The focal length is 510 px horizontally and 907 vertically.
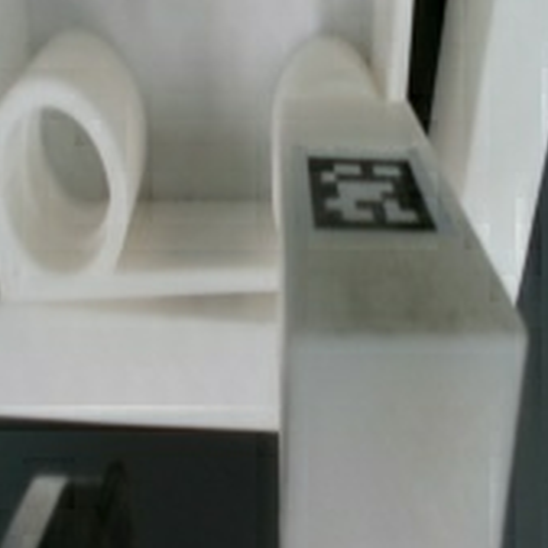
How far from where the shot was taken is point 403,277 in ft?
0.231

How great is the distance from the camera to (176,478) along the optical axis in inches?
7.48

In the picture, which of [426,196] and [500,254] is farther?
[500,254]

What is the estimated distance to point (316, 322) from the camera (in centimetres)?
6.4

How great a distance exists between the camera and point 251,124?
0.152 metres

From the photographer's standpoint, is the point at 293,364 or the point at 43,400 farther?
the point at 43,400

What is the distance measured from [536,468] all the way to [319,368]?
0.169 meters

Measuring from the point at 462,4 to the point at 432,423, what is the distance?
0.091 m

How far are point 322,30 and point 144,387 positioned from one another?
75 mm

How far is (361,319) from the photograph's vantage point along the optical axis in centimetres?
6.4

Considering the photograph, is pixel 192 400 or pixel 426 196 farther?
pixel 192 400

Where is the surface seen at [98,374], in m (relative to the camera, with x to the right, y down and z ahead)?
(-0.047, 0.015, 0.142)

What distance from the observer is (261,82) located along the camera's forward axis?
0.149 m

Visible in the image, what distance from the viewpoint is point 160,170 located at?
15.5 centimetres

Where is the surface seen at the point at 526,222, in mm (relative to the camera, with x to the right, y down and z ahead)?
(68, -8, 133)

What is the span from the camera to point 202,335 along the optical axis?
14.0 centimetres

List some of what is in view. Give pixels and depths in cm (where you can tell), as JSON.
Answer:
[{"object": "thick white bar", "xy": [400, 342], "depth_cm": 6.2}, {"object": "round ring", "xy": [59, 163]}]
